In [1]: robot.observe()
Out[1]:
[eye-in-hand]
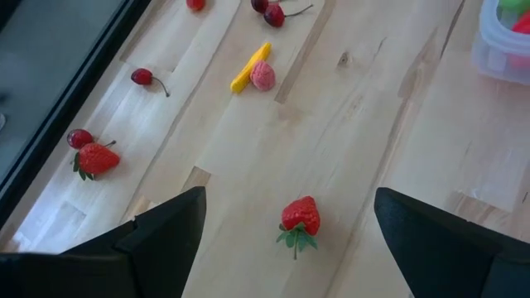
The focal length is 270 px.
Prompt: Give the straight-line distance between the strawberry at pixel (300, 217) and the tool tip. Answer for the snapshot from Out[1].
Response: 10.9 centimeters

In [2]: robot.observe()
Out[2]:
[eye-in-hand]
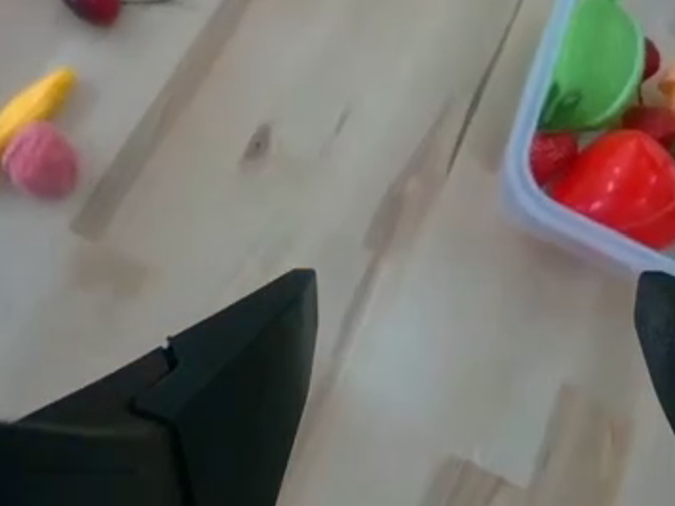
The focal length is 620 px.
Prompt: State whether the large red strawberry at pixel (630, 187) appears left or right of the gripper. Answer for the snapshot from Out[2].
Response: right

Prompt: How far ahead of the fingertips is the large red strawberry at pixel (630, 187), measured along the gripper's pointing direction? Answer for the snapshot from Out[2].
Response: 15.1 centimeters

